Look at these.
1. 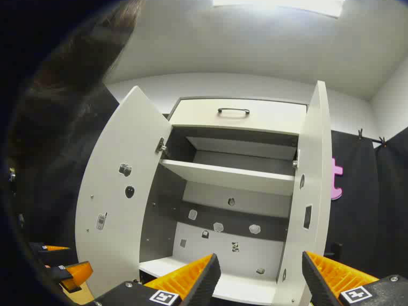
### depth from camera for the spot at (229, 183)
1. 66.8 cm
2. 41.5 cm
1.

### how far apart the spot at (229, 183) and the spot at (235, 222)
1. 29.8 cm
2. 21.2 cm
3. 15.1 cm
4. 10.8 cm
2.

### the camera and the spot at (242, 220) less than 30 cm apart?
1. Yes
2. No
2.

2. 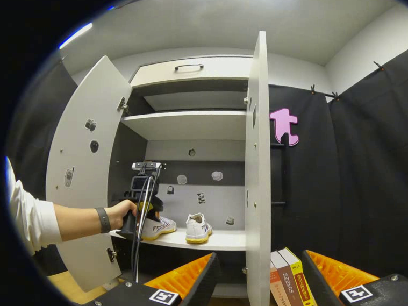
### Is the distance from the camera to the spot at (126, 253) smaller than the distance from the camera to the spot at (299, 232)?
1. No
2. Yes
2.

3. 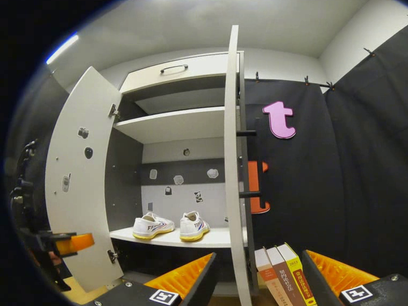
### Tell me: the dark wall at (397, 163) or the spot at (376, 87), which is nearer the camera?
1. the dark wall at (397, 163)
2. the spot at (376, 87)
1.

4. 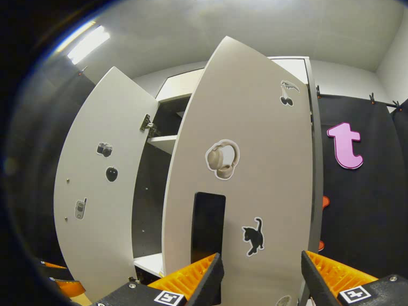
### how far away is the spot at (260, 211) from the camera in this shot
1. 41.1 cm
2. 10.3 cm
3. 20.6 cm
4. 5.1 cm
3.

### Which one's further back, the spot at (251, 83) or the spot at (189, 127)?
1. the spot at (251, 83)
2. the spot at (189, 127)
1.

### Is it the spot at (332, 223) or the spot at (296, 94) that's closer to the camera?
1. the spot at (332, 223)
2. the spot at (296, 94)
2.

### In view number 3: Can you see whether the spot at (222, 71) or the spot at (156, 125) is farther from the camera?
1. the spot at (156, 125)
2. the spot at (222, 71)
1.

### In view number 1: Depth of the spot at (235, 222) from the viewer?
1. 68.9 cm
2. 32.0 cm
1.

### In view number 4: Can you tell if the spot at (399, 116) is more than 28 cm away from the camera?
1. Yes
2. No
1.

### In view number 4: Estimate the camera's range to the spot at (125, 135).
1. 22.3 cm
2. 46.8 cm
2.

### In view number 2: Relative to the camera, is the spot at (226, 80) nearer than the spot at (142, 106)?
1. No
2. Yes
2.

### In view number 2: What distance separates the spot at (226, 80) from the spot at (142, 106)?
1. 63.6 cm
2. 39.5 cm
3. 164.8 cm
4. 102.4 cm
2.

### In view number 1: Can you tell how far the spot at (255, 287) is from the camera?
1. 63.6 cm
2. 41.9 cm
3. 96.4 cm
2.

